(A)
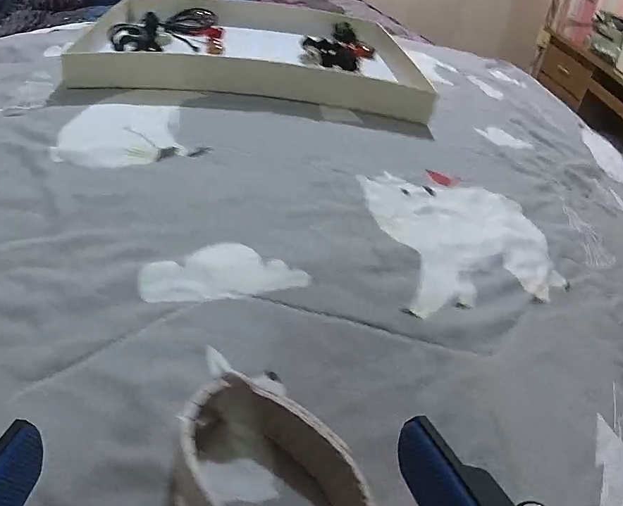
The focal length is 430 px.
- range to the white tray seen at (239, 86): 35cm
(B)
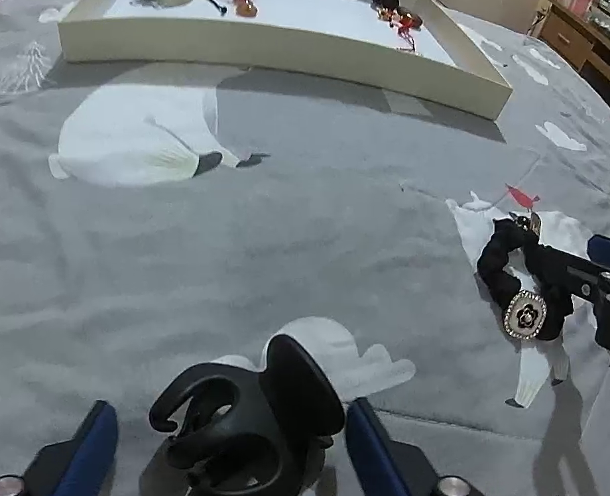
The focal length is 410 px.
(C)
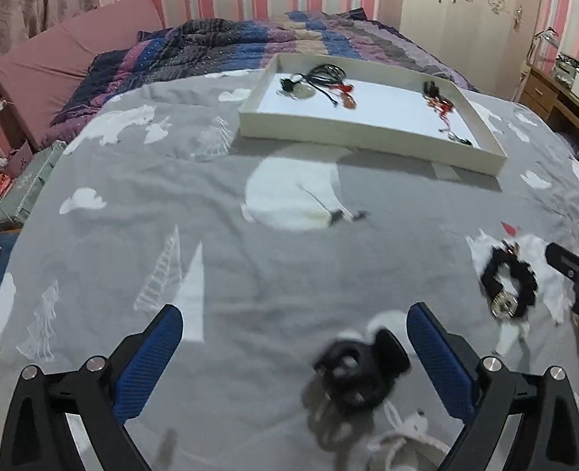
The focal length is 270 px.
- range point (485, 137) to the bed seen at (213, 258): 38cm
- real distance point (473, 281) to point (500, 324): 5cm
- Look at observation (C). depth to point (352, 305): 19cm
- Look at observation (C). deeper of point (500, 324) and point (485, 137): point (485, 137)
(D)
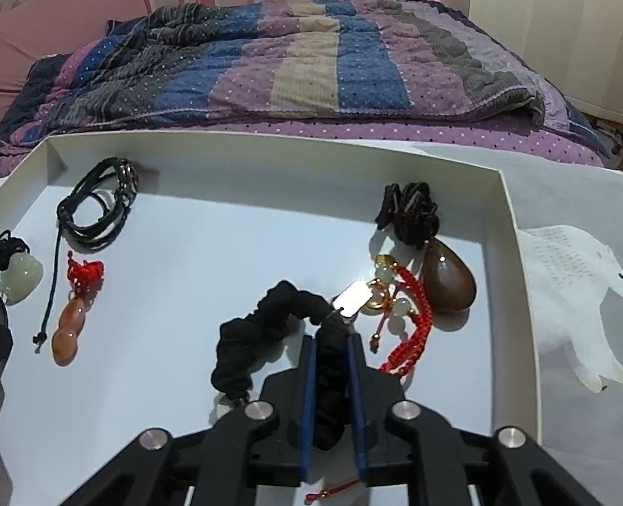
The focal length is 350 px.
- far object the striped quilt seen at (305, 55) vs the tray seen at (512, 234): the striped quilt
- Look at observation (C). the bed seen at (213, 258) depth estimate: 21cm
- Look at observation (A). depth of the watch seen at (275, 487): 14cm
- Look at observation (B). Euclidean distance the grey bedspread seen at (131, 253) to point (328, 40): 19cm
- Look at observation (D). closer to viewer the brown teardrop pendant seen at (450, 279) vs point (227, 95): the brown teardrop pendant seen at (450, 279)
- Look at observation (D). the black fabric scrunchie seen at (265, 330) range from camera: 13cm
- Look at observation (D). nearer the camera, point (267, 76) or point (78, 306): point (78, 306)
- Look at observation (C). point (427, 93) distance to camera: 40cm
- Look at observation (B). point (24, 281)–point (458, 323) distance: 19cm
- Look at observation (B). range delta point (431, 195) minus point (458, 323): 5cm
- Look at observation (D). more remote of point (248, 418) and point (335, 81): point (335, 81)
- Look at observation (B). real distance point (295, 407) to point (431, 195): 16cm
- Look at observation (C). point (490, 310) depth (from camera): 18cm
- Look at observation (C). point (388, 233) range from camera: 22cm
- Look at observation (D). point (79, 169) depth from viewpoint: 22cm
